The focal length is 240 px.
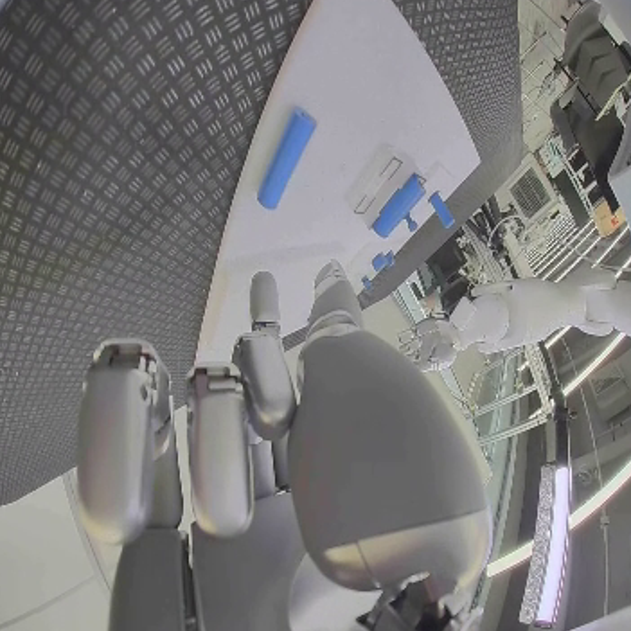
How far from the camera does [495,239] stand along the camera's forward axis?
2.274 feet

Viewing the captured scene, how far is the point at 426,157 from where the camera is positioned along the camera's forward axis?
0.225 m

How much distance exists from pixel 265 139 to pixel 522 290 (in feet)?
1.642

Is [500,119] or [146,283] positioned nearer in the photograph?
[146,283]

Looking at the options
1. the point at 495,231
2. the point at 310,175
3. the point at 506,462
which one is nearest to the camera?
the point at 310,175

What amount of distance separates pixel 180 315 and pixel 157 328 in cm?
2.4

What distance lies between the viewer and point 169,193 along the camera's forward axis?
0.371 feet

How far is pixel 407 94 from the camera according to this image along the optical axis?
143 mm

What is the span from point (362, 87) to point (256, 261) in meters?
0.138

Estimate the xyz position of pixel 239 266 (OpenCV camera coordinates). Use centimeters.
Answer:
(-6.4, -3.4, 20.1)

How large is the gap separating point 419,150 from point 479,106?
0.090 m

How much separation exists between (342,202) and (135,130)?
170 mm

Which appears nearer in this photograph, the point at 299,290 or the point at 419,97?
the point at 419,97

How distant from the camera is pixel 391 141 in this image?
0.177 metres

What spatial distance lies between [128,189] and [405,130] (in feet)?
0.648

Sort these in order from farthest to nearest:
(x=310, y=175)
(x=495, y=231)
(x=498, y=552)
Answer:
(x=498, y=552) → (x=495, y=231) → (x=310, y=175)

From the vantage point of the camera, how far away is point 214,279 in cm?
19.3

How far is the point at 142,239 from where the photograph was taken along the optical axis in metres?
0.121

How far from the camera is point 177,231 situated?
0.443ft

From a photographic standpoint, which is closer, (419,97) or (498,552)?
(419,97)

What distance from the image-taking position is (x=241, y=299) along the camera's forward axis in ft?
0.801

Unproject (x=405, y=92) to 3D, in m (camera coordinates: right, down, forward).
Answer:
(0.063, -0.129, 0.141)

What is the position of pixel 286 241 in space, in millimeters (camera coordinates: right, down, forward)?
(-25, -53, 212)
